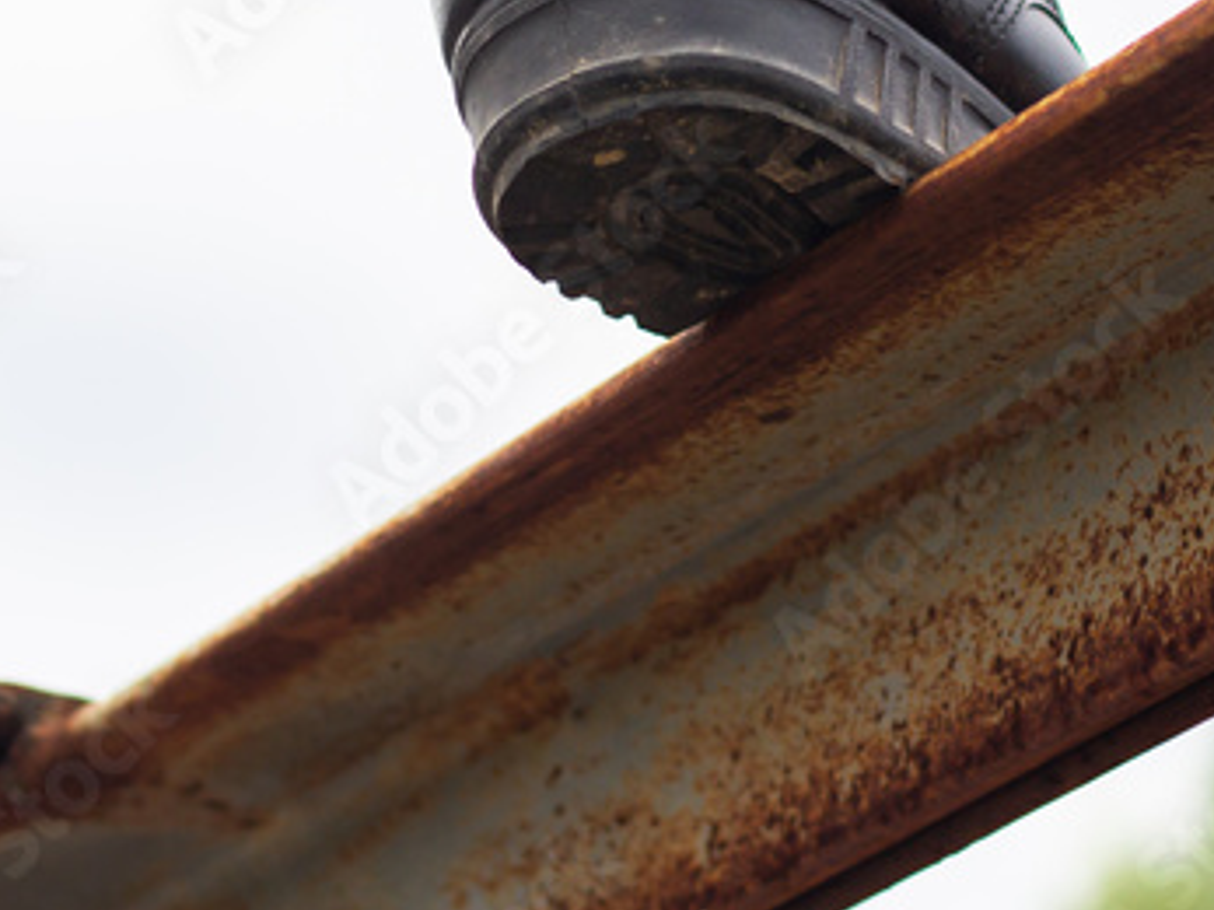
Operator: What's the depth to the boot sole @ (697, 113) (millimetres)? Tell me briefly.
Robot: I'd say 769 mm.
Operator: How far does point (750, 43) lie from the point of view of this shot (millimetres)? Tell me briefly.
Robot: About 770 mm from the camera.
Operator: How far from the boot sole @ (697, 113) is point (750, 43) (millimetres)? Tell me briefly.
Robot: Estimated: 15 mm.
Operator: From where this photo was taken, how far away is point (722, 225) (millimetres)? Tell me briefly.
Robot: Estimated at 795 mm.
Operator: What's the 3D distance point (722, 225) to point (795, 222) (millimetres)? Tell me briefly.
Robot: Approximately 13 mm.
